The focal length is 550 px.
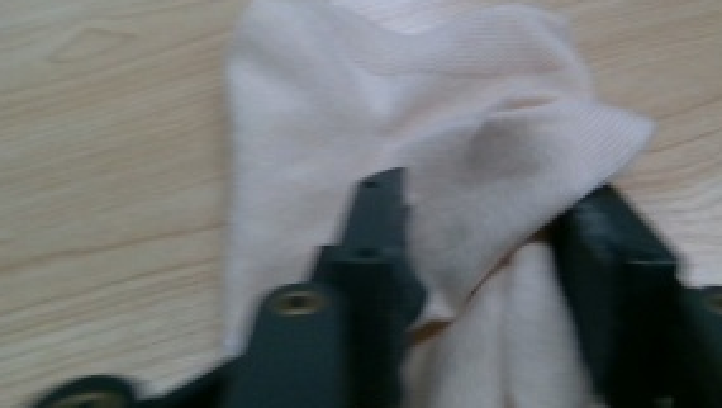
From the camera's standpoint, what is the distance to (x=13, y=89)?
0.147m

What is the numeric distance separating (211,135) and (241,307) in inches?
1.92

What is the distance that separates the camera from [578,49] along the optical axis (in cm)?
13.9

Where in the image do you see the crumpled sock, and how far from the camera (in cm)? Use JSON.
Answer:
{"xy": [447, 160], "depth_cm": 9.8}

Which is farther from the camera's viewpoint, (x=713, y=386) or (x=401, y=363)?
(x=401, y=363)

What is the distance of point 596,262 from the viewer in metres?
0.075

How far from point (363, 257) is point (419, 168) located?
3.0cm

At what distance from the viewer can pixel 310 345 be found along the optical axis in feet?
0.211

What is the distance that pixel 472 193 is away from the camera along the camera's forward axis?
9.4 centimetres

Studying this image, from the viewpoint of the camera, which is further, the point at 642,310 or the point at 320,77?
the point at 320,77

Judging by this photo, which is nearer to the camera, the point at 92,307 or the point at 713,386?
the point at 713,386

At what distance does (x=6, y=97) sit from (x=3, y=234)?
0.040 meters

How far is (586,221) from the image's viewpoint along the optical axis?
81 mm

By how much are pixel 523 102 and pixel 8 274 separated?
0.359 feet

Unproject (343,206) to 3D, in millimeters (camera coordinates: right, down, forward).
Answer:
(-3, 0, 101)

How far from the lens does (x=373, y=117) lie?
0.113 meters

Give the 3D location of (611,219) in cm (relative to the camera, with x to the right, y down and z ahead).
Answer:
(3.8, 0.2, 8.0)

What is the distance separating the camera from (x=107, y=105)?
0.466 ft
